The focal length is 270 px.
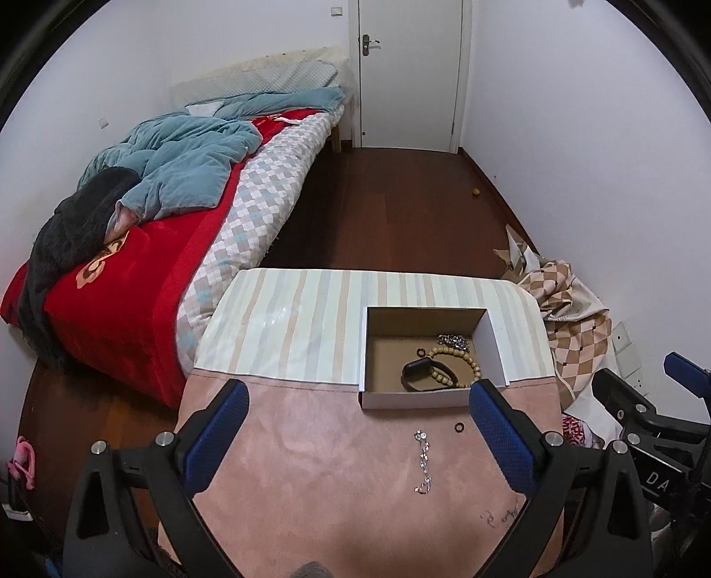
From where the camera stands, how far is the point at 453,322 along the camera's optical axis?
382 mm

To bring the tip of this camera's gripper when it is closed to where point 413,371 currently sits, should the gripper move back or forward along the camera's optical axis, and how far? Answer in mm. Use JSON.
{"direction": "forward", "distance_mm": 222}

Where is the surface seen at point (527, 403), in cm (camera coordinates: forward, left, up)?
(33.1, -25.6, -15.3)

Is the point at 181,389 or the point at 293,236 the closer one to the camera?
the point at 181,389

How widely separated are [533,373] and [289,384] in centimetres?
37.8

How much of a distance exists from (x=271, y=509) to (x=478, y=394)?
308 mm

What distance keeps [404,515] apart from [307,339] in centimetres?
28.8

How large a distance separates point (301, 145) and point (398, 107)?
1388 mm

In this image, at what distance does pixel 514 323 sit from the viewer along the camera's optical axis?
0.417 metres

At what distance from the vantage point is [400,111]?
6.025 ft

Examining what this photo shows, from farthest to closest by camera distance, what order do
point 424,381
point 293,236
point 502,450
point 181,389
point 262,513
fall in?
point 293,236
point 181,389
point 424,381
point 262,513
point 502,450

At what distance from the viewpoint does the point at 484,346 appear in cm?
35.8

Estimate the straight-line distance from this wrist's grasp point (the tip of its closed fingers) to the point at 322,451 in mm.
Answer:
239

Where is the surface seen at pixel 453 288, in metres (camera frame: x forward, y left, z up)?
(0.474, -0.175, 0.022)

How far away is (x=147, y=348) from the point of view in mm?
401

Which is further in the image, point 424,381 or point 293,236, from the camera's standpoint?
point 293,236

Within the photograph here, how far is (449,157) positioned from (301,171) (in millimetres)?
1724

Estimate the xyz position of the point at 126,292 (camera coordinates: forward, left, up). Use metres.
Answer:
(0.399, 0.463, 0.017)

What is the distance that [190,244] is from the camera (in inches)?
19.09

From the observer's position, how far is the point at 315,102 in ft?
4.440

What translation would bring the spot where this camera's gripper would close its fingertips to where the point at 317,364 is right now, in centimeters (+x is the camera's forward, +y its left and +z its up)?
(25.5, 5.7, -5.8)

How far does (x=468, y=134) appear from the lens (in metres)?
1.822

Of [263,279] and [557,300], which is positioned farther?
[557,300]

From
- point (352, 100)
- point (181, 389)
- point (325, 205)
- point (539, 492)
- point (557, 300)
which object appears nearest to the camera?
point (539, 492)

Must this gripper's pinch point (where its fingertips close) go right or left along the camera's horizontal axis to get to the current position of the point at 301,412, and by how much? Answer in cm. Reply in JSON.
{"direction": "left", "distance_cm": 7.4}

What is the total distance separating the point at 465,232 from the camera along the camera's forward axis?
1.332m

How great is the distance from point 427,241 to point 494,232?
1.431 feet
